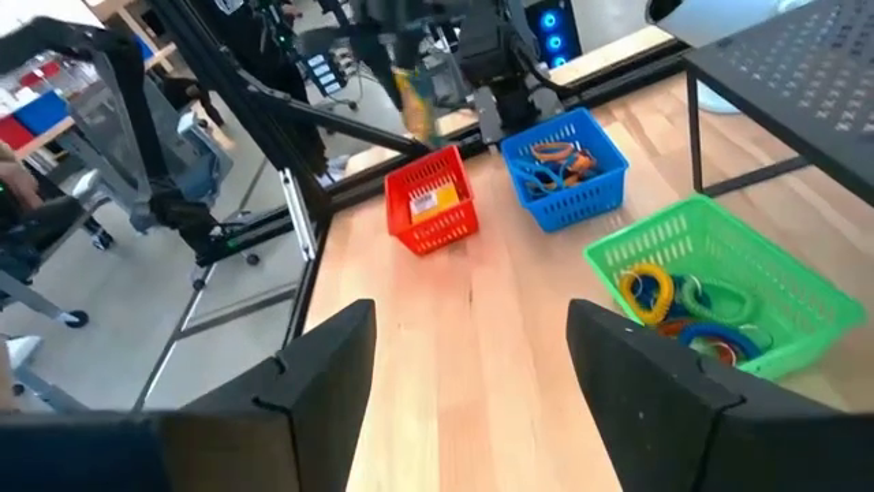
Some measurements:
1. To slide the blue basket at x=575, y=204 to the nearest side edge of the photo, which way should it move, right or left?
Right
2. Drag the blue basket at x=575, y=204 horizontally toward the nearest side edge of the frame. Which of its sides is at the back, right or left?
Left
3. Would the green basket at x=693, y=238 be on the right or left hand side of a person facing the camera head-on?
Left
